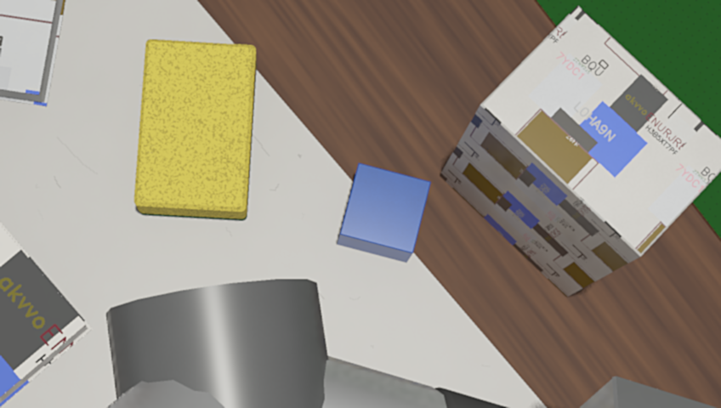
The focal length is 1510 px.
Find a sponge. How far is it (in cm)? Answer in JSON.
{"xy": [195, 130], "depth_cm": 78.3}
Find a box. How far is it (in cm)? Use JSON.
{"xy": [581, 156], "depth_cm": 65.3}
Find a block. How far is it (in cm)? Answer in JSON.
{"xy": [383, 212], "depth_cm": 77.6}
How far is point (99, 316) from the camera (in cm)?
79.8
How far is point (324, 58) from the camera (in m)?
0.829
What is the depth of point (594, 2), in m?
1.836
